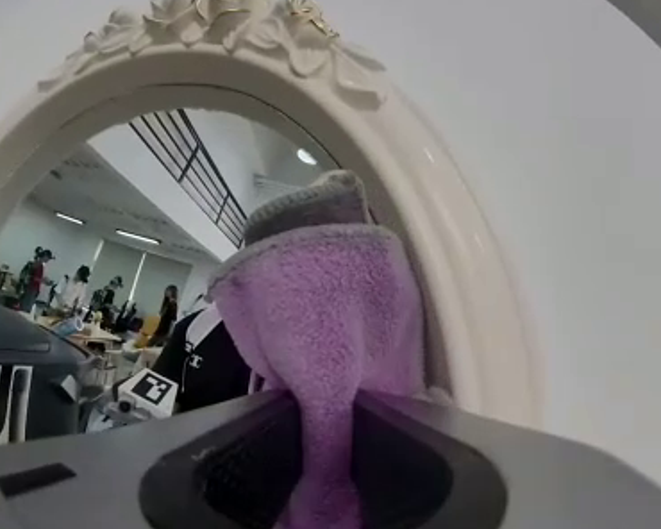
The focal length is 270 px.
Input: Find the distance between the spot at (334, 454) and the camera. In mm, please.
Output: roughly 96 mm
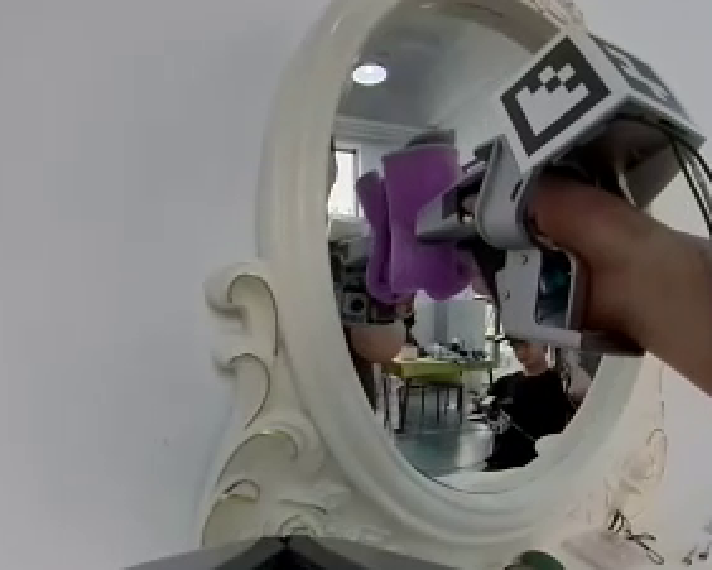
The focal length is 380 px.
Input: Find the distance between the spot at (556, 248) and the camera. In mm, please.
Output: roughly 201 mm
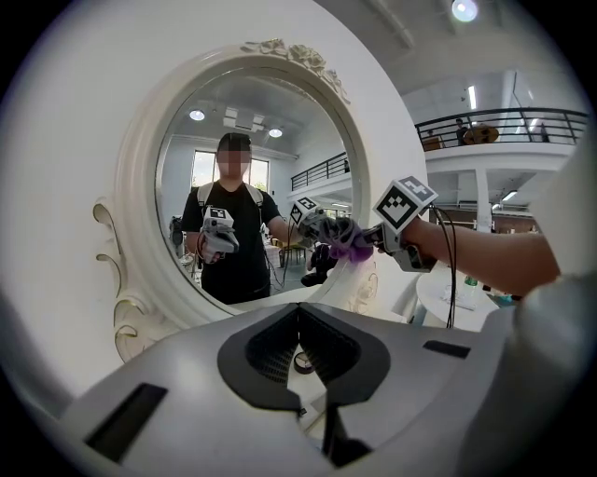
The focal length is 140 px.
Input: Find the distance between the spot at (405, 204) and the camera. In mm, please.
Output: roughly 177 mm
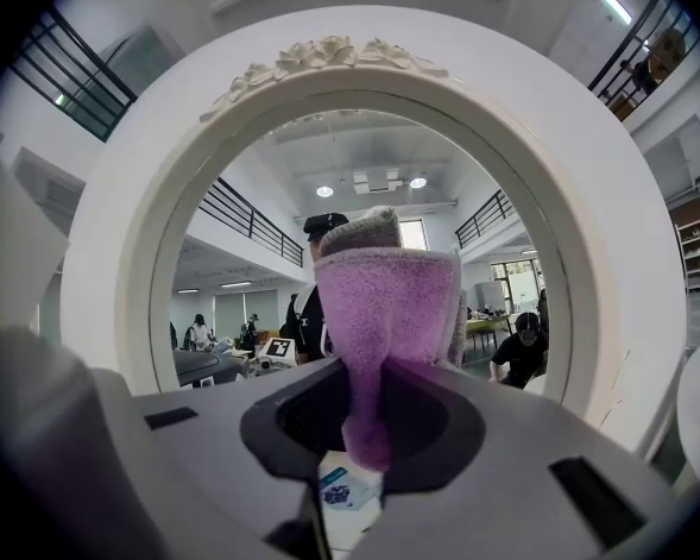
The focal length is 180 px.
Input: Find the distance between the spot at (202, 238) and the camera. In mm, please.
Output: roughly 2232 mm
